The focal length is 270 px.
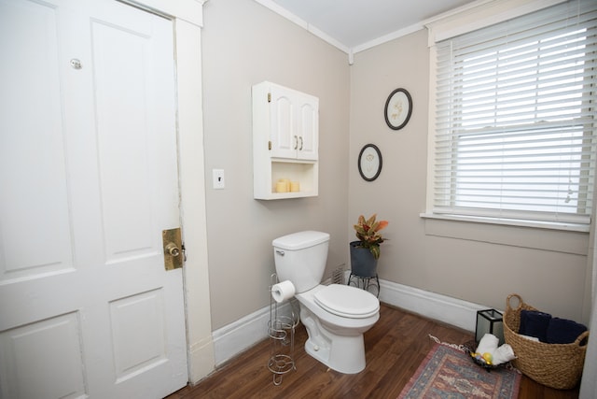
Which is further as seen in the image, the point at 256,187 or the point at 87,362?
the point at 256,187

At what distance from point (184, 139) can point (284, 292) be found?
1130 mm

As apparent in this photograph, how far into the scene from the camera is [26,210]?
42.8 inches

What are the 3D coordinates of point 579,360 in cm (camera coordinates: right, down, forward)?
(156, 89, 147)

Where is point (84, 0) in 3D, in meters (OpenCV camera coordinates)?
(-0.94, -0.87, 1.16)

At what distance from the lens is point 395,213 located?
8.22ft

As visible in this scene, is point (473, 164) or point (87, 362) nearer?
point (87, 362)

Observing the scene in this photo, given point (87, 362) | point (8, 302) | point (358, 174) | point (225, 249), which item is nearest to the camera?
point (8, 302)

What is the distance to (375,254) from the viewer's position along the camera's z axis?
2.28m

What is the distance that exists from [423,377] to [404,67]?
240 centimetres

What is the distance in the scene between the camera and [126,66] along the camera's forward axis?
1.30m

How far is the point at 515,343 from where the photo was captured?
1.66m

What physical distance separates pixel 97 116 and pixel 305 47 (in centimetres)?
168

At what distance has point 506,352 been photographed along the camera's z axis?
165 centimetres

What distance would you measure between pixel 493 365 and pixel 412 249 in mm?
980

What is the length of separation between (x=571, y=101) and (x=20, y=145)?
296 centimetres

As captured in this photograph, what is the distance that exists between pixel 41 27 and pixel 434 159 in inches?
99.6

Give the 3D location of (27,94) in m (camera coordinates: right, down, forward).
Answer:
(-1.09, -0.42, 1.07)

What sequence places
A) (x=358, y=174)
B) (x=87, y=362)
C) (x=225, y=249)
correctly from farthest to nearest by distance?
(x=358, y=174) > (x=225, y=249) > (x=87, y=362)

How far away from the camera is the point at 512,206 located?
1.95 metres

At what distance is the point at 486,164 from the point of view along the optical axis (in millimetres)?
2035

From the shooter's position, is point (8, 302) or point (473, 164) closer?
point (8, 302)

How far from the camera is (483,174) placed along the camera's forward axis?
80.7 inches
